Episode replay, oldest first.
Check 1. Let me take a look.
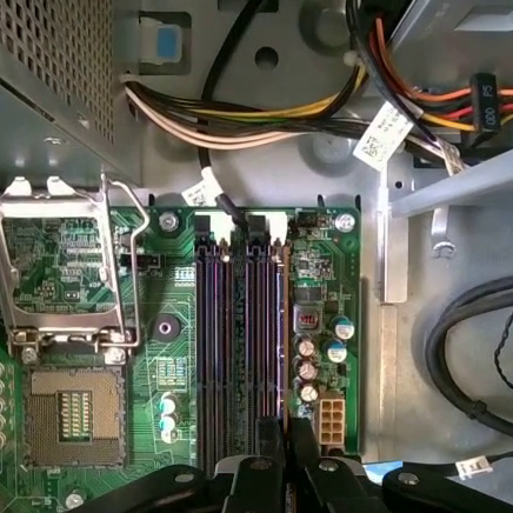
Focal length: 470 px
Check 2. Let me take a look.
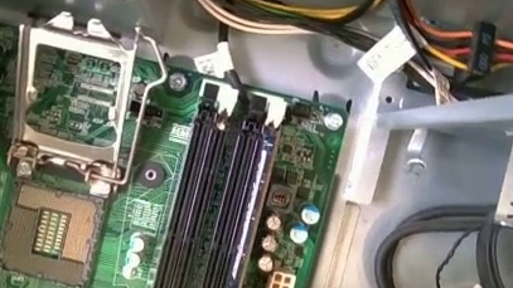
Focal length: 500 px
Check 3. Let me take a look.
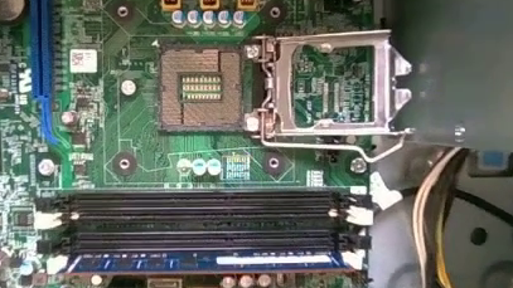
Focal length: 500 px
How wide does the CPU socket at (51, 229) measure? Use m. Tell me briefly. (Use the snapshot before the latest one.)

About 0.041 m across.

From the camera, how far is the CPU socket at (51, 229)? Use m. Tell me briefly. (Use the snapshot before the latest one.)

The depth is 0.224 m.

